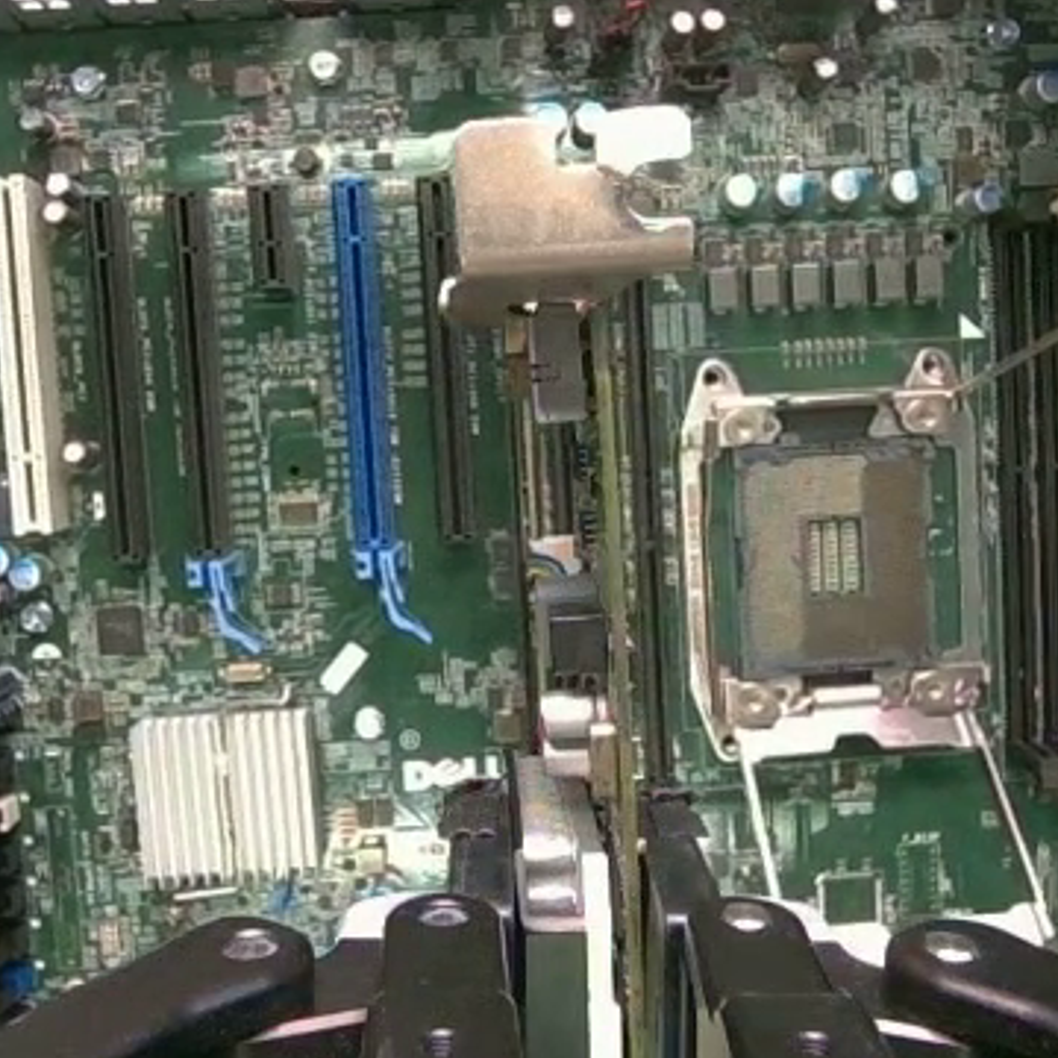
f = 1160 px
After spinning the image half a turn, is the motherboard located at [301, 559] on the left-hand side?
No
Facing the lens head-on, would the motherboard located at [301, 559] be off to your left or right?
Right
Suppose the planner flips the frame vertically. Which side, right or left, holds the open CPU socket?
Right
